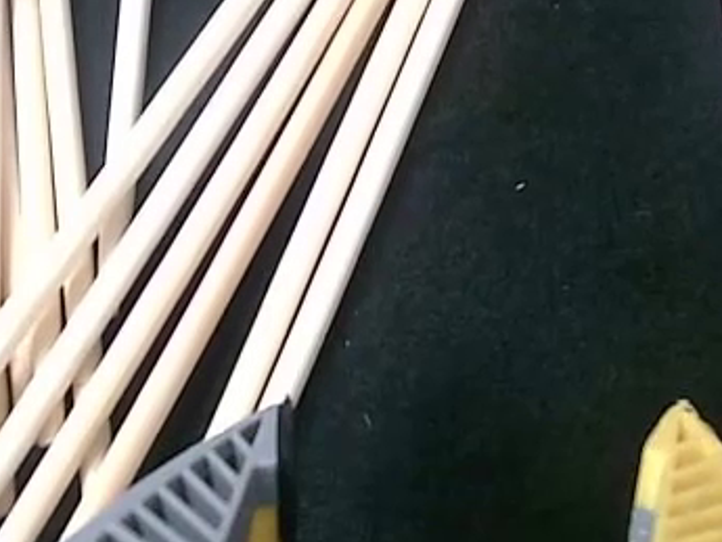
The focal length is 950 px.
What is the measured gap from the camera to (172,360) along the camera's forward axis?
0.159 metres

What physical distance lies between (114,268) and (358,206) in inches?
1.71

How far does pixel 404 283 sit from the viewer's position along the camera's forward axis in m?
0.163

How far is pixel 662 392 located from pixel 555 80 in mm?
58

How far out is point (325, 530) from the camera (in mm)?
152

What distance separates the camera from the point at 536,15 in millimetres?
175

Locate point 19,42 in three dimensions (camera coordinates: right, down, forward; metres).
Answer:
(-0.064, -0.043, 0.177)

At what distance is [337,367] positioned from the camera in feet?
0.525

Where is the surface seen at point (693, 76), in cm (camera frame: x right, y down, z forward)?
(5.8, -3.4, 16.9)

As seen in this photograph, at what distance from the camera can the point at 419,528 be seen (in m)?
0.151

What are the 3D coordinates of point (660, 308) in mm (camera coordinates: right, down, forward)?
(49, 6, 158)

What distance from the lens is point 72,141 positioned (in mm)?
172

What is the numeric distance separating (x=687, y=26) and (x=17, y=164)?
4.83 inches

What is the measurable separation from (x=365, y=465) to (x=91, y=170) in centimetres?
7.4

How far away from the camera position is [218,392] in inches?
6.36

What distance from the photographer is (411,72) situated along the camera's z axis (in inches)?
6.73

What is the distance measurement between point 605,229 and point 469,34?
0.044 m

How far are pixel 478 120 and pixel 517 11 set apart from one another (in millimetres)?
23
